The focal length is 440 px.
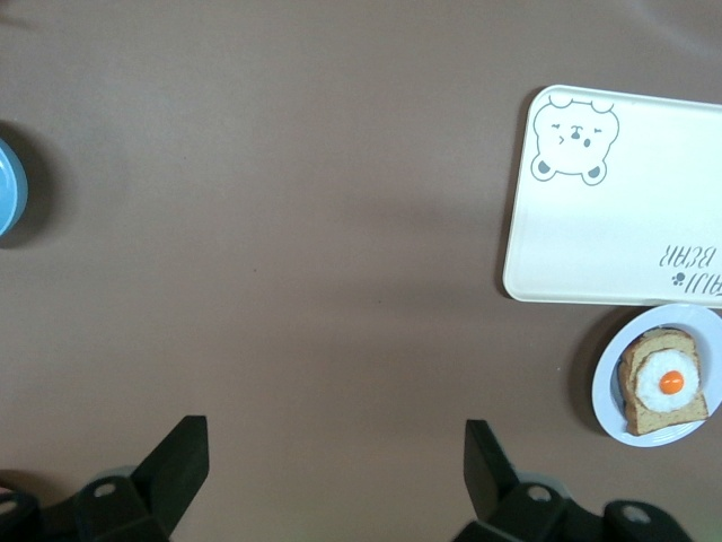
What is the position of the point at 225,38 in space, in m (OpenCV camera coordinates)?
(-0.148, -0.251, 0.460)

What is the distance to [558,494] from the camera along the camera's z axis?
10.3 centimetres

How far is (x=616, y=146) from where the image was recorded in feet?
1.796

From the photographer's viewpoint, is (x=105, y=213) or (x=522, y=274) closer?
(x=105, y=213)

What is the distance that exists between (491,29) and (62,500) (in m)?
0.780

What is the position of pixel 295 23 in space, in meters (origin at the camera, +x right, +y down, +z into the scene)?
(-0.075, -0.271, 0.466)

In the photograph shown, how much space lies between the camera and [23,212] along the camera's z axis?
47.1 centimetres

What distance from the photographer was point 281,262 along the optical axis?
0.524m

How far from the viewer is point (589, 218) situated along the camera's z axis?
56.6 centimetres

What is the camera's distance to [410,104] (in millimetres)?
503

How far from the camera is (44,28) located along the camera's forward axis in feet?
1.429

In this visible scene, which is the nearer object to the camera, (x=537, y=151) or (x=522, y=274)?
(x=537, y=151)

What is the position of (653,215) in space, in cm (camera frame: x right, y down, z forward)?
(38.6, -8.1, 57.9)

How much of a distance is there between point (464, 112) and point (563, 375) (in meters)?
0.388

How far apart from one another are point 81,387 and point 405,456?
42.6cm

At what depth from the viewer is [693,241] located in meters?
0.597

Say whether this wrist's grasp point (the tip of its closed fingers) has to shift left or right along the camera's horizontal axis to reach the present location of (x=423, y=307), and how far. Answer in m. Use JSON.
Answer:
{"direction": "right", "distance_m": 0.086}

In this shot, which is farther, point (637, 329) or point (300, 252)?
point (637, 329)

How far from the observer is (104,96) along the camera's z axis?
0.457 meters

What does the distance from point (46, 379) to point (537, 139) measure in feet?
2.158

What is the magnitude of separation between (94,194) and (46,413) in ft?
0.905

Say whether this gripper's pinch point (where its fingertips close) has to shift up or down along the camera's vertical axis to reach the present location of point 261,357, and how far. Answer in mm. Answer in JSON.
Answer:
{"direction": "down", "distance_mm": 40}

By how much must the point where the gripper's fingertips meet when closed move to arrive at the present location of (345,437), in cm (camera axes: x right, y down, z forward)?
(-1.5, 15.7, 42.8)

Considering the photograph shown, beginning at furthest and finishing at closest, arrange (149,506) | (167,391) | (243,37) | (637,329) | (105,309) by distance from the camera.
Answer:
(637,329), (167,391), (105,309), (243,37), (149,506)

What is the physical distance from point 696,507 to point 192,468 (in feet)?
2.934

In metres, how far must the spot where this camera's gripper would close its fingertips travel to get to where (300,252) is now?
0.377

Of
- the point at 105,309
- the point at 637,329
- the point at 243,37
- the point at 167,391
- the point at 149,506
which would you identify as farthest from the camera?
the point at 637,329
